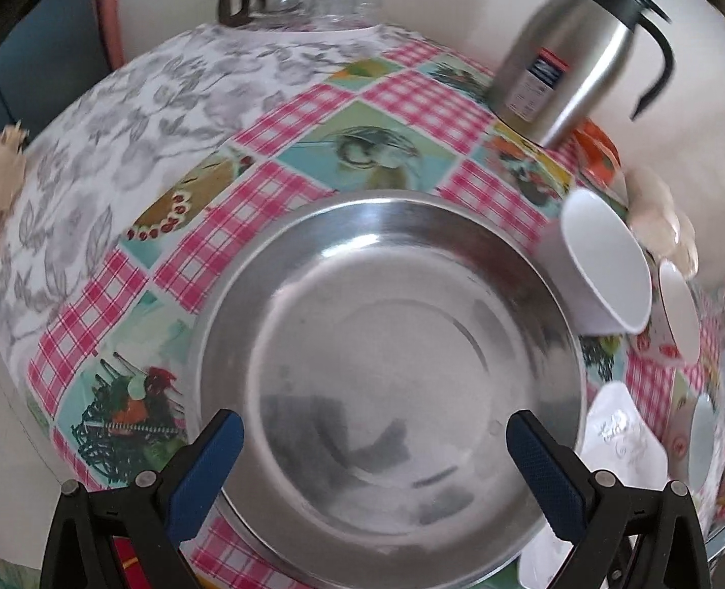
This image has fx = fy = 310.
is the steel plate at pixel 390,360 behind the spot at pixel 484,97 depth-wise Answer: No.
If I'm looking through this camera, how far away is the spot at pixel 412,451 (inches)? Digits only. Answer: 6.3
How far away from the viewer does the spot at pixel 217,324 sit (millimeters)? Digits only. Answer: 137
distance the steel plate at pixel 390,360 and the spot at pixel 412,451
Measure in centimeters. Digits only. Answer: 5.6
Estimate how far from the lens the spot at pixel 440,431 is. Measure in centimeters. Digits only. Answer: 16.9
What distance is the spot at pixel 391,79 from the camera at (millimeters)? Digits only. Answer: 300
